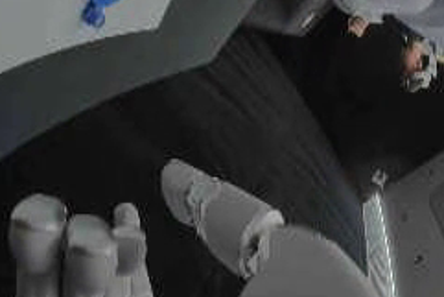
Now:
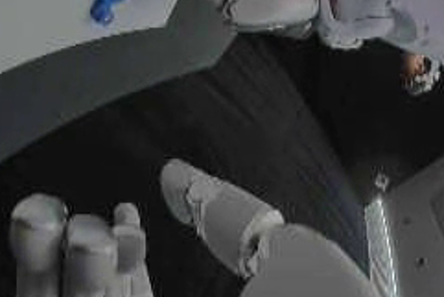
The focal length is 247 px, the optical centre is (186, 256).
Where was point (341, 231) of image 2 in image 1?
[341, 231]
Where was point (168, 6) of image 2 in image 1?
[161, 8]
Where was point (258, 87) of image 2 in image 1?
[257, 86]
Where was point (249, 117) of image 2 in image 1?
[248, 116]
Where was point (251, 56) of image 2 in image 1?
[250, 55]
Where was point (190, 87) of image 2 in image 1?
[188, 87]
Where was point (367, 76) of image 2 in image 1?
[366, 74]
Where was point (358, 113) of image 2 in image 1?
[357, 111]
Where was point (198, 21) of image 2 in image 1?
[194, 20]
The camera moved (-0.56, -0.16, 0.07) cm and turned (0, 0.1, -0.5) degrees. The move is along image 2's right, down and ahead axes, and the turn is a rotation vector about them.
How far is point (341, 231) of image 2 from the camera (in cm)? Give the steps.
Match in image 1: (341, 231)
Lens distortion: too large to triangulate
Depth ~ 195.1 cm
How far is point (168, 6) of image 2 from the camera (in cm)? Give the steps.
Match in image 1: (161, 8)
Lens distortion: too large to triangulate
Depth ~ 29.9 cm
